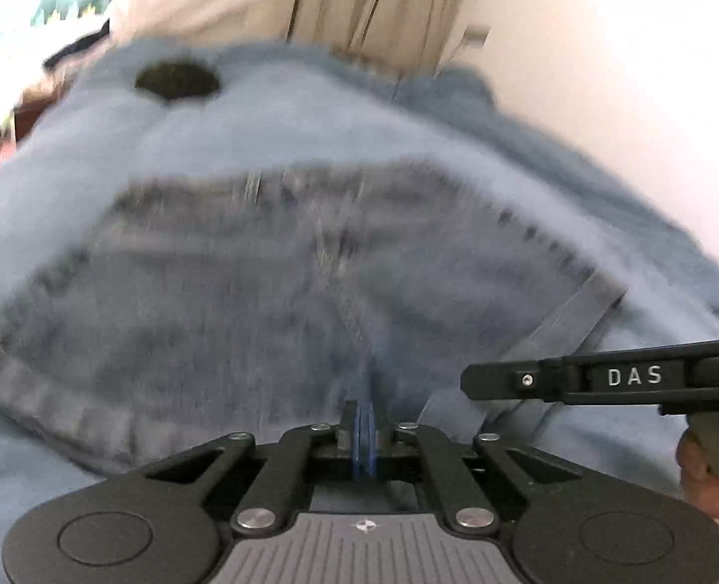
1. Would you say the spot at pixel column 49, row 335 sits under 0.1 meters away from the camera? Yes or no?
No
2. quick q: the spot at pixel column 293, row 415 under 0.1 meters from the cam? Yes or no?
No
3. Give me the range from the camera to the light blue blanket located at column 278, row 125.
About 0.564 meters
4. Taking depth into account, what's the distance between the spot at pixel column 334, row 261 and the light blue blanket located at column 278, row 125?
About 0.388 meters
